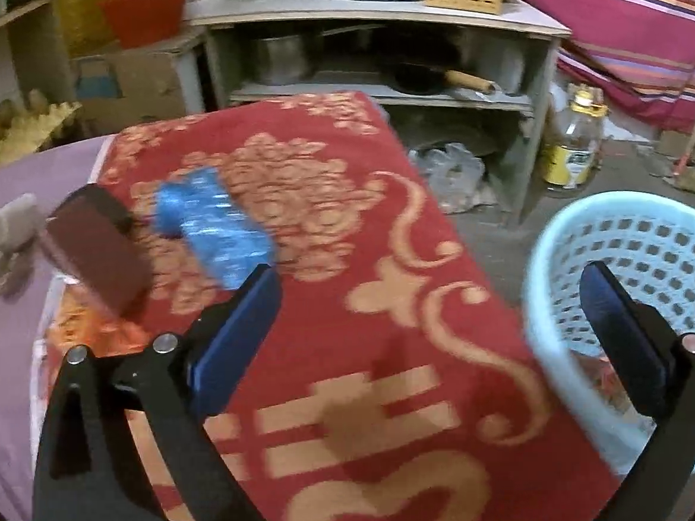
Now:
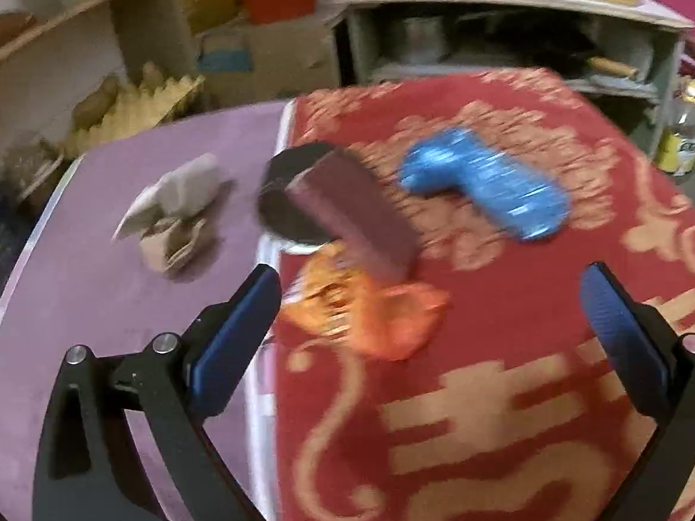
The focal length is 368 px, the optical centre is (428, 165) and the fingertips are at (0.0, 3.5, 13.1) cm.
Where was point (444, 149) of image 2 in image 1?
[177, 192]
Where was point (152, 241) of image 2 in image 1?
out of view
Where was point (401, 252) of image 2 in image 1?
[122, 292]
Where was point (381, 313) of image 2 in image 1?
[92, 345]
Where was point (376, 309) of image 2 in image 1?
[90, 341]
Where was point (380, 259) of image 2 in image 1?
[95, 298]
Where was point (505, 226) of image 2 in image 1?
[213, 274]
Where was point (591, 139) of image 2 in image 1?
[362, 173]
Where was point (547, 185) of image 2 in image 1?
[261, 233]
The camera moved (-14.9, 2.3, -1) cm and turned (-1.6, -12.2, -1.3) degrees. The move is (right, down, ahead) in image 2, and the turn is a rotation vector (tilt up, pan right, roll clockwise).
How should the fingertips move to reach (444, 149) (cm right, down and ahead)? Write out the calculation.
Match in image 1: (177, 192)
Lens distortion: too large to triangulate
Depth by eye ~ 27.5 cm
Right of the camera = (x - centre x) * depth / focal length = (444 - 428) * 27.5 / 368 = 1.2 cm
Down from the camera = (y - centre y) * depth / focal length = (149 - 165) * 27.5 / 368 = -1.2 cm
Offset = (right, down, depth) - fingertips = (1.2, -1.2, 27.5) - (0.0, 3.5, 13.1) = (1.2, -4.7, 14.4) cm
If I closed now, would that point be between the fingertips? no
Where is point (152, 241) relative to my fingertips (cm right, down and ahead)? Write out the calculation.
Match in image 1: out of view, so can't triangulate
Depth by eye ~ 20.1 cm
Right of the camera ~ -19.4 cm
Down from the camera ~ 5.4 cm
Offset = (right, down, depth) - fingertips = (-19.4, 5.4, 20.1) - (0.0, 3.5, 13.1) = (-19.4, 1.9, 7.0) cm
If I closed now, would that point be between the fingertips? no
